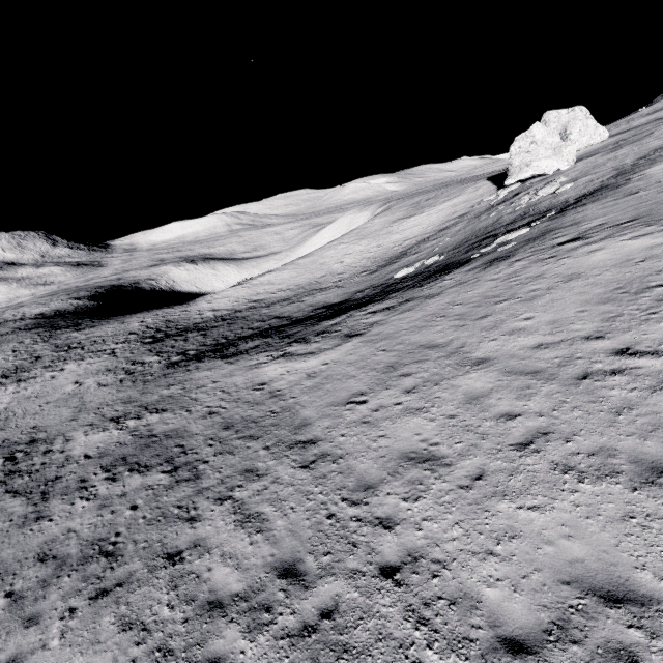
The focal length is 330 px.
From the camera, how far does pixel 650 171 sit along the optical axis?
72.9ft

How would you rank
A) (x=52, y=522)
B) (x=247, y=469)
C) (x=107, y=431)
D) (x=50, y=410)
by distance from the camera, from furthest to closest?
1. (x=50, y=410)
2. (x=107, y=431)
3. (x=52, y=522)
4. (x=247, y=469)

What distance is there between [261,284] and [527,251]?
42768 millimetres

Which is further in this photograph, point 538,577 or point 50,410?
point 50,410

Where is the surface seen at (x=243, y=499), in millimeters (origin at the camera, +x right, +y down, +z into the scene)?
(-2570, 4943, 9734)

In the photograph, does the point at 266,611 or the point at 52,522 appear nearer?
the point at 266,611

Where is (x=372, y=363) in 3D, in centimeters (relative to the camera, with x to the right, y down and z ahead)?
(176, 136, 1429)

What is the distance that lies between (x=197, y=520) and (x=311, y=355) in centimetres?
987

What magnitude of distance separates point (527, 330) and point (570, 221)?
503 inches

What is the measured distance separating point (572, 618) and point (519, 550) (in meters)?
1.10

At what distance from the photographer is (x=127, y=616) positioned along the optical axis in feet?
24.8

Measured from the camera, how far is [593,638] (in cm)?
469

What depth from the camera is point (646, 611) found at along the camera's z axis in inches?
185

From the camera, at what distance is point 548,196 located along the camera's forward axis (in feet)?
95.2

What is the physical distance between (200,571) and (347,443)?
4.90 metres

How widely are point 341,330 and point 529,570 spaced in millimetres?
15426

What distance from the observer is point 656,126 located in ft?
119

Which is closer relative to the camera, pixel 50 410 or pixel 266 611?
pixel 266 611

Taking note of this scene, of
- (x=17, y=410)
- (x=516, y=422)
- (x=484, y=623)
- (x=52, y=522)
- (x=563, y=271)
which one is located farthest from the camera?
(x=17, y=410)

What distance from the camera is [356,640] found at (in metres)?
5.69

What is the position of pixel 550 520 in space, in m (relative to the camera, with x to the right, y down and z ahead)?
(4.09, 3.53, 6.20)

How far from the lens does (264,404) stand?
14836mm

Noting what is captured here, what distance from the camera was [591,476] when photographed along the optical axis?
6602mm
